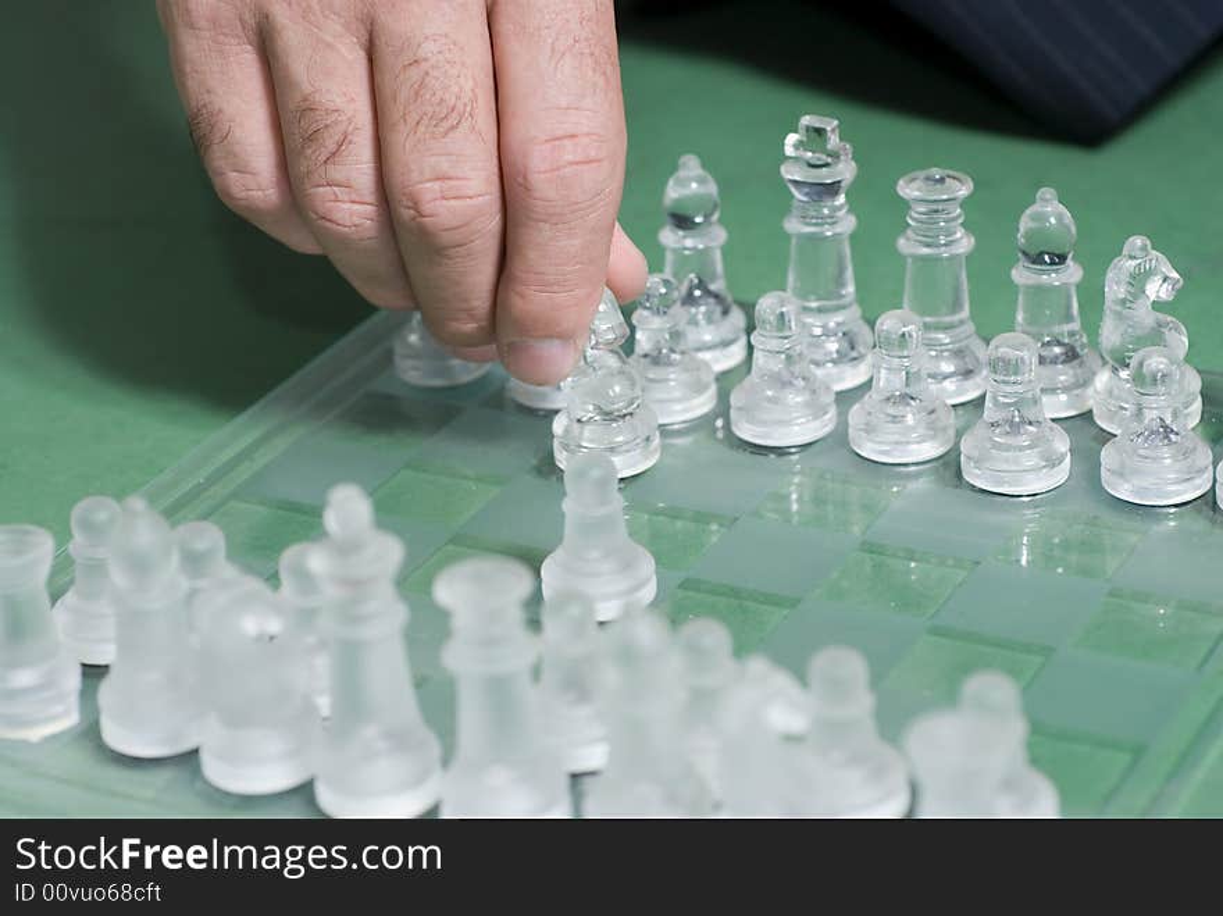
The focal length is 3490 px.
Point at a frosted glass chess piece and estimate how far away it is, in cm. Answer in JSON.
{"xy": [367, 673], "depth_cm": 50.1}
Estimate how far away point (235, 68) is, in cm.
60.3
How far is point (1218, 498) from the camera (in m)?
0.58
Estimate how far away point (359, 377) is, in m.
0.64
